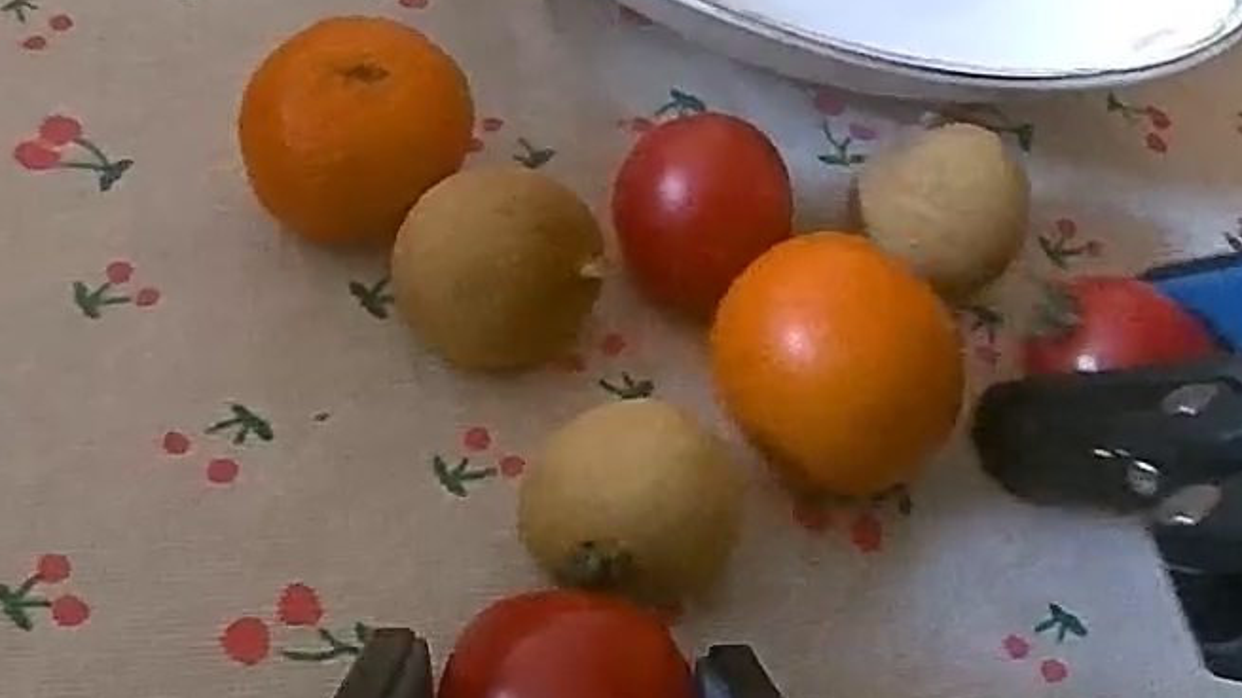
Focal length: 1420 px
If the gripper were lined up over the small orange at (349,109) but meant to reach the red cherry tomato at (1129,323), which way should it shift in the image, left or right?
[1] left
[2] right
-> [2]
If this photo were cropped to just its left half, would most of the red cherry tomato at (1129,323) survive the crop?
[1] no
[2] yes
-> [1]
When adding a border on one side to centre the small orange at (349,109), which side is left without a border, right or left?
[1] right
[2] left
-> [1]
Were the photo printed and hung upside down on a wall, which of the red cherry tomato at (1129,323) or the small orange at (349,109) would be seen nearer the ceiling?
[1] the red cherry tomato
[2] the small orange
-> [1]
